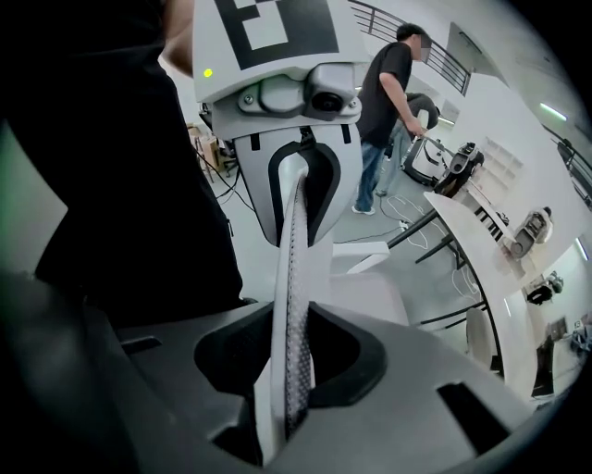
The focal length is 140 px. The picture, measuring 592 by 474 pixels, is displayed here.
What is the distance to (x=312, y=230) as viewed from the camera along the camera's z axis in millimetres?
132

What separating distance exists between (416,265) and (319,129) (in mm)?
1619

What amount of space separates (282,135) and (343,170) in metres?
0.059

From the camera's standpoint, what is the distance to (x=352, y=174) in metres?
0.112

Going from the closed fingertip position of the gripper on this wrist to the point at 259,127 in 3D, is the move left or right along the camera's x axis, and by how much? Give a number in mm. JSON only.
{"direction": "left", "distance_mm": 23}

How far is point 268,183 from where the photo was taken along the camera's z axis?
0.109m

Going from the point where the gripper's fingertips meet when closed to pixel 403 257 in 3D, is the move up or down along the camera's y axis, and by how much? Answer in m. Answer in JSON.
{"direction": "down", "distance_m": 0.177}

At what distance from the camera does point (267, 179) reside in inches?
4.24

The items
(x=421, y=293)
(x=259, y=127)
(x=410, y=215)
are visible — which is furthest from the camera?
(x=410, y=215)

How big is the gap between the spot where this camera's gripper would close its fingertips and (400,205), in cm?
230.7

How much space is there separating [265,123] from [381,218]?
1763 mm

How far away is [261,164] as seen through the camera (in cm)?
10.4

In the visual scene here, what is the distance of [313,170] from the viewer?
143 mm

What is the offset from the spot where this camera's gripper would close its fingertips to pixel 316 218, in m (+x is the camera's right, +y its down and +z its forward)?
(0.027, -0.067, 0.021)

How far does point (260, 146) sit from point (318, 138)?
0.160 ft

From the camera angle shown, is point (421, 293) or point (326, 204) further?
point (421, 293)

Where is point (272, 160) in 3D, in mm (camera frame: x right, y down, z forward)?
(-18, -60, 106)

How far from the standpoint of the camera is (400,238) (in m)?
0.722

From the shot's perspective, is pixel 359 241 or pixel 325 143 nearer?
pixel 325 143

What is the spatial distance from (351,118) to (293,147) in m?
0.062

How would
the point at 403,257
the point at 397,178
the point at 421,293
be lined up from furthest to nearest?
the point at 397,178 → the point at 403,257 → the point at 421,293

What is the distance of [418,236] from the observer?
137.1 cm

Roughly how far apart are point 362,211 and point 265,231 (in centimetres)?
164.7

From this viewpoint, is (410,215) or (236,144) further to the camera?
(410,215)

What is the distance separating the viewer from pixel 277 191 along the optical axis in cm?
11.8

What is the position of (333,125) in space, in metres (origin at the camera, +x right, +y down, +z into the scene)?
(0.033, -0.095, 0.102)

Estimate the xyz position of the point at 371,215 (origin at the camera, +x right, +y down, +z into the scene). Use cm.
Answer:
(90.1, -22.9, 152.8)
